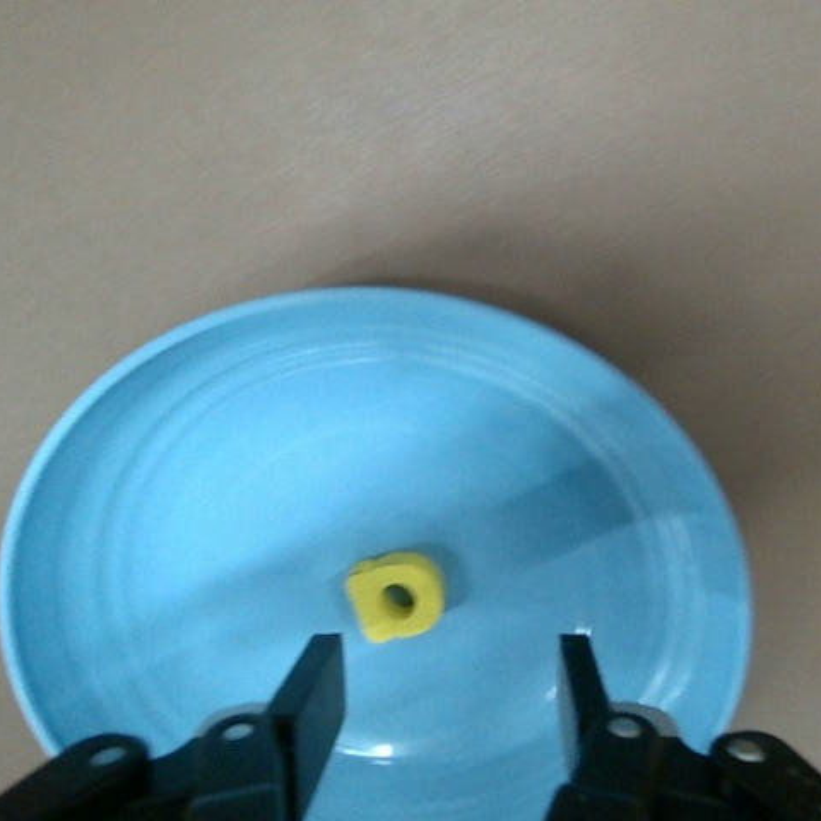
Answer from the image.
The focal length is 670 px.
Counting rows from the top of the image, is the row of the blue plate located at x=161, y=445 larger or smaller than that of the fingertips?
Smaller.

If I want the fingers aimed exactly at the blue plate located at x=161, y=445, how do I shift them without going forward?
7.4 centimetres left, 5.5 centimetres up.

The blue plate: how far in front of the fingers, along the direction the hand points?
0.9 centimetres.

